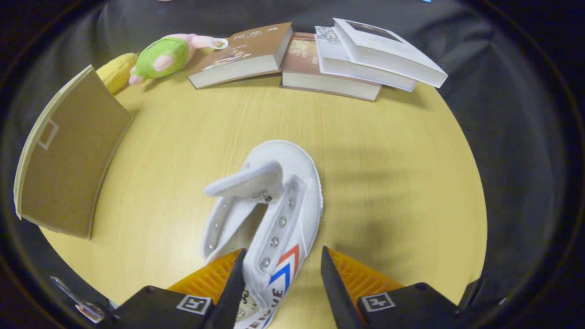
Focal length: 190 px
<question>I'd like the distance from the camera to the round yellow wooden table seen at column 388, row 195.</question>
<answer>22.1 cm</answer>
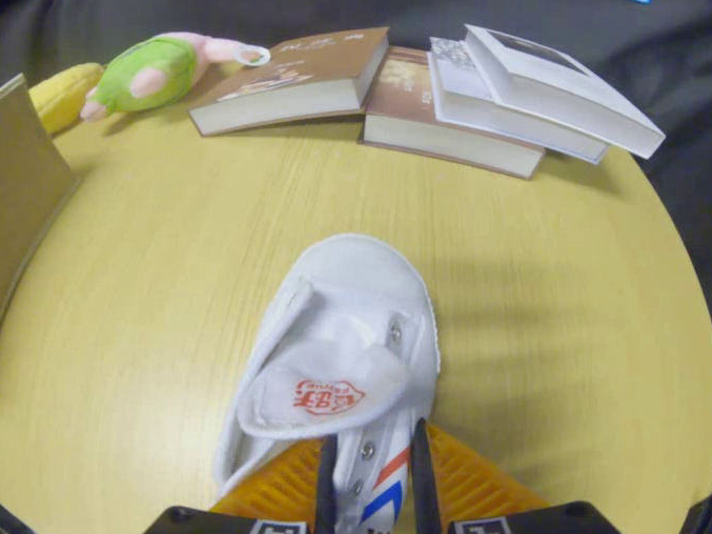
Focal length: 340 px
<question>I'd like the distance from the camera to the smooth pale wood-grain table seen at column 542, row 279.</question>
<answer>23.3 cm</answer>
